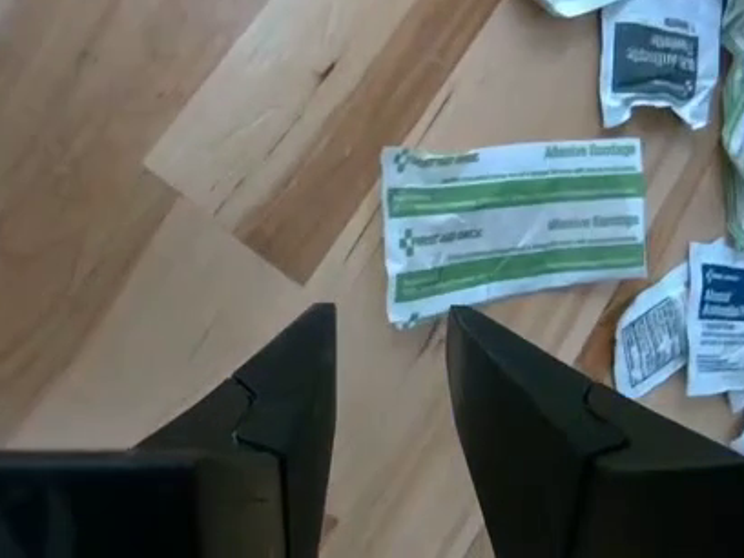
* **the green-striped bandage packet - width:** 4.1 centimeters
